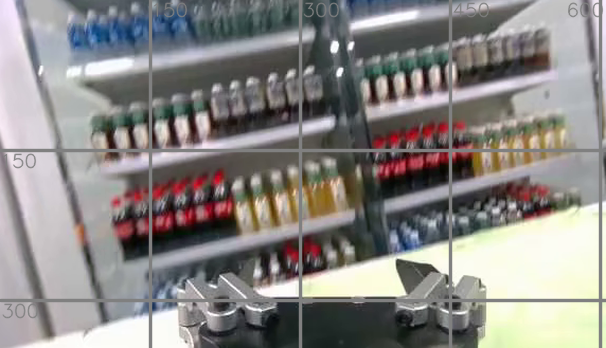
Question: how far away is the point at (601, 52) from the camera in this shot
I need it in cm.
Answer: 134 cm

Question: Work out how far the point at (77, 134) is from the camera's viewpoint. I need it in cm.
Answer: 112 cm

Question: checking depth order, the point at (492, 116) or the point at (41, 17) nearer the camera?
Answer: The point at (41, 17)

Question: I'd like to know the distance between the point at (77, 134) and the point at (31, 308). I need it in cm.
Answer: 72 cm

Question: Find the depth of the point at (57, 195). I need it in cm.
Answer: 130 cm

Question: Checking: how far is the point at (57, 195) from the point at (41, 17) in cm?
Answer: 62 cm

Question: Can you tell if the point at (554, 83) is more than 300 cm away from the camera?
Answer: No

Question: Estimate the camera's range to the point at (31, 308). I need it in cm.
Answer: 130 cm

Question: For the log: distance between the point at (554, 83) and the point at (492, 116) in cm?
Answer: 36 cm

